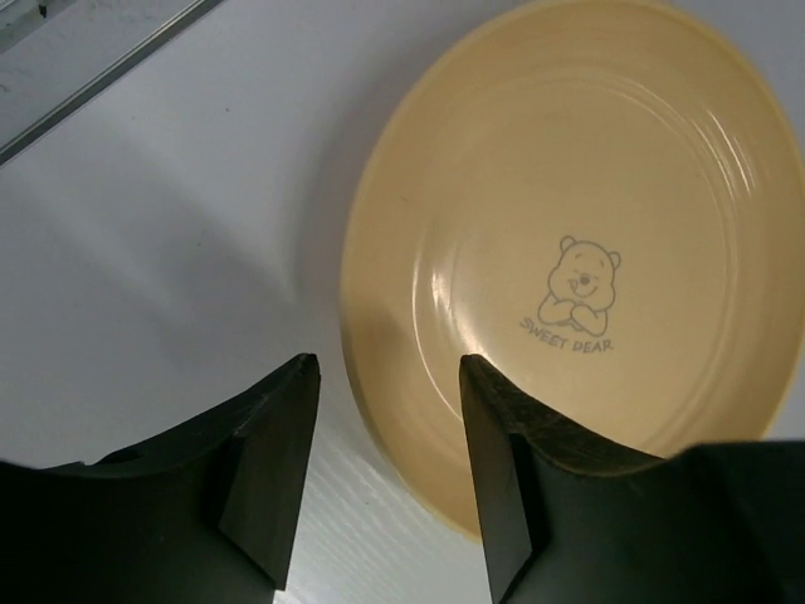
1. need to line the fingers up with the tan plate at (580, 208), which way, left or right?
In this image, the tan plate sits on the gripper's right.
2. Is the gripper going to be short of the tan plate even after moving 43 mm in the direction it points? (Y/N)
Y.
